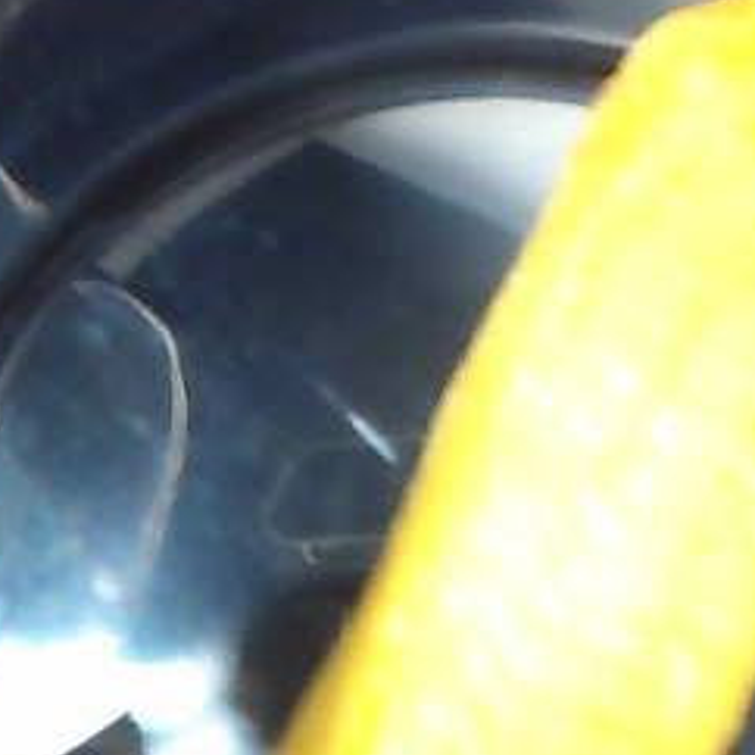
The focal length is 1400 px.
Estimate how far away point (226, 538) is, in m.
0.15
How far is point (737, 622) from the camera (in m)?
0.11
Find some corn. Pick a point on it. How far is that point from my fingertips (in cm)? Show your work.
Where the fingertips would meet: pixel (476, 722), depth ≈ 13.4 cm
Corn: pixel (625, 553), depth ≈ 10.8 cm
Ahead = object depth − fingertip depth = 10.8 − 13.4 = -2.6 cm
Right of the fingertips ≈ 1.1 cm
Down from the fingertips ≈ -1.8 cm
Total distance = √(ahead² + right² + down²) = √((-2.6)² + 1.1² + (-1.8)²) = 3.3 cm
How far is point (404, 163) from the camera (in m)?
0.15
